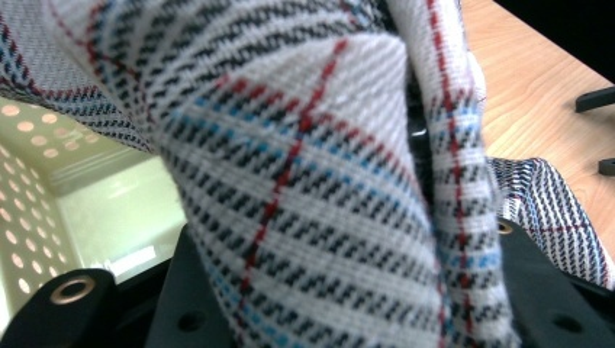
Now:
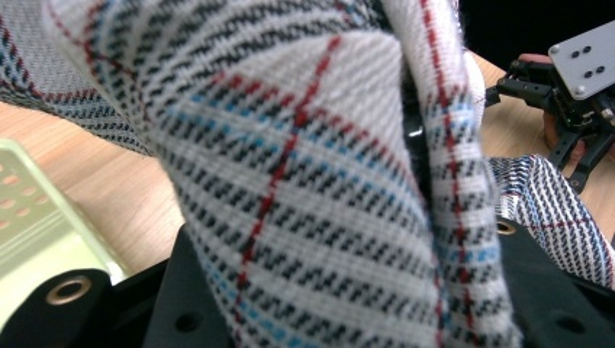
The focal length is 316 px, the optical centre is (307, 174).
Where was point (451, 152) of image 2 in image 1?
moved
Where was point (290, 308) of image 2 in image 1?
moved
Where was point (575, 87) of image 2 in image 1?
out of view
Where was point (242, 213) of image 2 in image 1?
moved
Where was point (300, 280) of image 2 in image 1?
moved
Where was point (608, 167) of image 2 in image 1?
out of view
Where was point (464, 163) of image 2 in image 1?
moved
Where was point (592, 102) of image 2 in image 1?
out of view
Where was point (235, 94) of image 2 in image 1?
moved
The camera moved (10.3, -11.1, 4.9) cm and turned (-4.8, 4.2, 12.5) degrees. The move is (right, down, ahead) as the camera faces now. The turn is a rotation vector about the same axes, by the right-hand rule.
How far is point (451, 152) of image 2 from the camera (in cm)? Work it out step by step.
Match in image 1: it moved, so can't triangulate
Depth: about 5.5 cm
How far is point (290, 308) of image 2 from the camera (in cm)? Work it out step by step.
Match in image 1: it moved, so can't triangulate
Depth: about 5.1 cm
